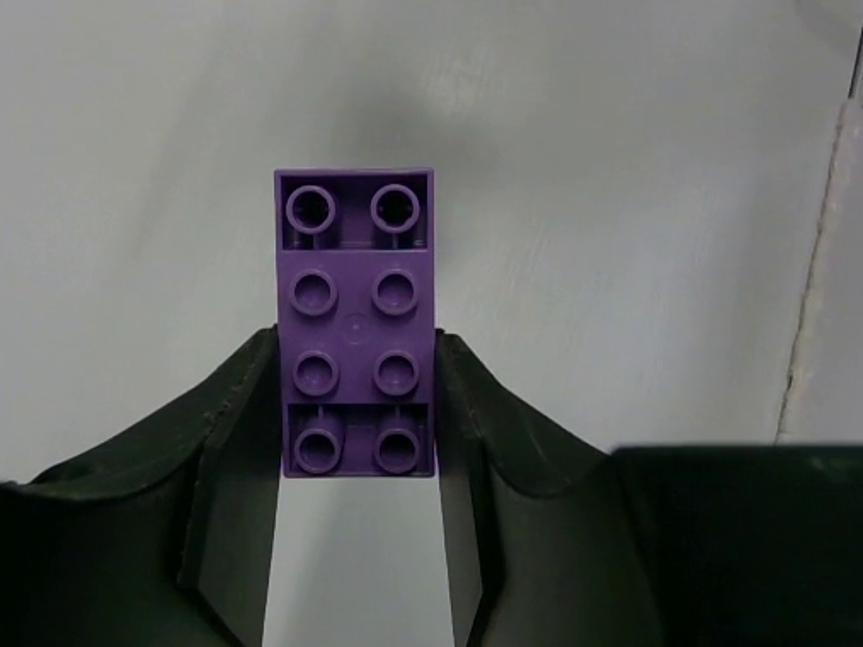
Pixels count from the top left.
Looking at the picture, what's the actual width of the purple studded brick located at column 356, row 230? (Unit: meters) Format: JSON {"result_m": 0.030}
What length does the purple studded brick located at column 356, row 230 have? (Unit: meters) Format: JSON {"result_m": 0.061}
